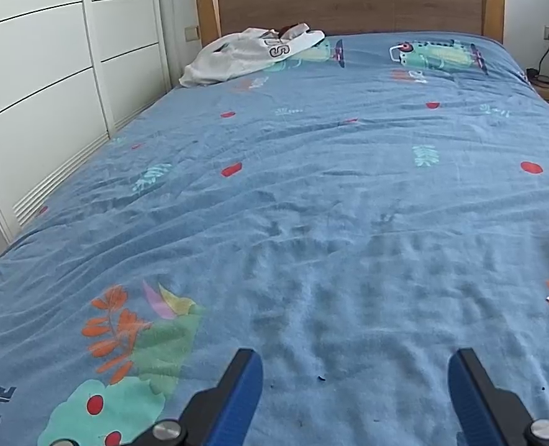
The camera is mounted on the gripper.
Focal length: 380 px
1. Guess how far the point at [541, 342] is from the lens. I need it in cm.
28.4
2. Guess how far the point at [199, 65] is from the lens. I need it in cm.
155.1
3. Guess how far the point at [286, 407] is from the lens. I need it in cm.
30.2
4. Guess how far the point at [325, 136] is from the lens. I need it in cm.
76.1
5. Guess how far the point at [358, 54] is from the lens. I need it in cm.
138.6
6. Guess how far the point at [546, 323] is from the lens. I need it in cm.
29.8
7. How far is the point at [451, 88] from me, looking through this camera? I need it in cm.
103.8
